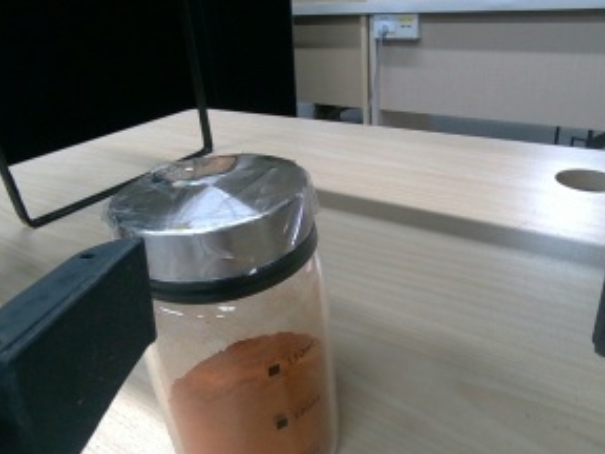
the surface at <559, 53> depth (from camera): 1.4 metres
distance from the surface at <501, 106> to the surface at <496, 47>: 0.2 metres
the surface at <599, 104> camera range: 1.4 metres
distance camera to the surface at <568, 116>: 1.5 metres
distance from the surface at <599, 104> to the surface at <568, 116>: 0.1 metres
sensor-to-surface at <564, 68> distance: 1.4 metres
